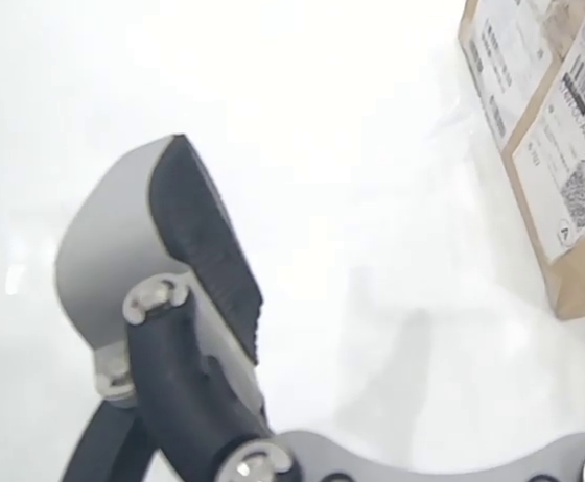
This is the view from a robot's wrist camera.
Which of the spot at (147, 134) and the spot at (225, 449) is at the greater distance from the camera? the spot at (147, 134)
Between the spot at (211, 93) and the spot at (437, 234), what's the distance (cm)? about 18.0 cm
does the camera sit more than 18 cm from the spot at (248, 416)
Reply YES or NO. NO
